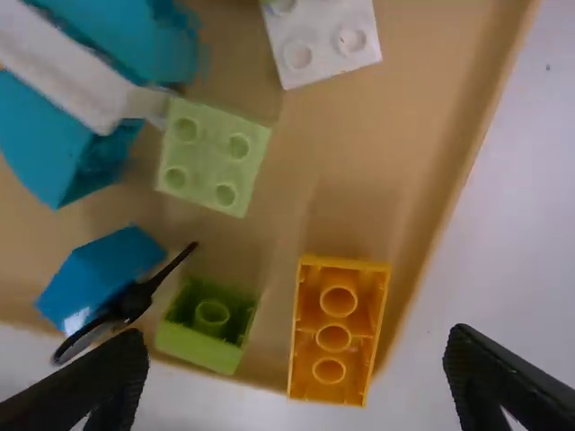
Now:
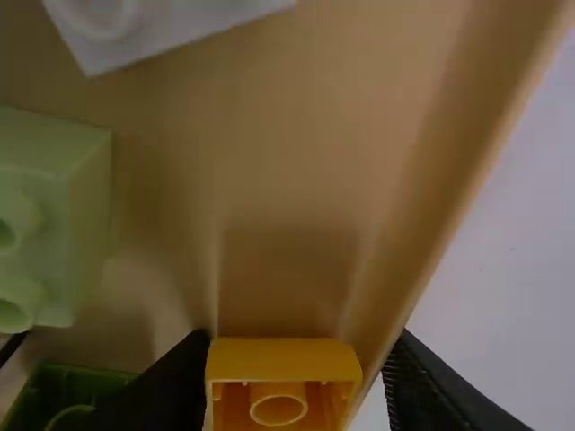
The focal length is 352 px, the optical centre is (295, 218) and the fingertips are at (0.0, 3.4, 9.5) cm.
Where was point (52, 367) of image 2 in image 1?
[196, 278]
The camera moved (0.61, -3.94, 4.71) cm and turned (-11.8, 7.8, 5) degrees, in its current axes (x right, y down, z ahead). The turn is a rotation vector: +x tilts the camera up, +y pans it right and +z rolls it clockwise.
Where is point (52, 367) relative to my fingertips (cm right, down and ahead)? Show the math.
Same point in image 1: (196, 278)
Lens distortion: small
Without the rotation = (196, 278) rotated by (11.8, -7.8, -5) degrees = (147, 217)
Disparity in y = 217 − 367 = -150 px
Pixels from centre = 217 − 218 = -1 px
Depth = (focal length × move down − pixels from centre × move ahead) ÷ disparity = (352 × (-3.94) − (-1) × 4.71) ÷ (-150) = (-1386.88 − (-4.71)) ÷ (-150) = -1382.17 ÷ (-150) = 9.2 cm
Right of the camera = (x − centre x) × depth ÷ focal length = (52 − 295) × 9.2 ÷ 352 = -6.4 cm
Down from the camera = (y − centre y) × depth ÷ focal length = (367 − 218) × 9.2 ÷ 352 = 3.9 cm
Offset = (right, down, depth) − fingertips = (-6.4, 3.9, 9.2) − (0.0, 3.4, 9.5) = (-6.4, 0.5, -0.3) cm
Between the fingers? no
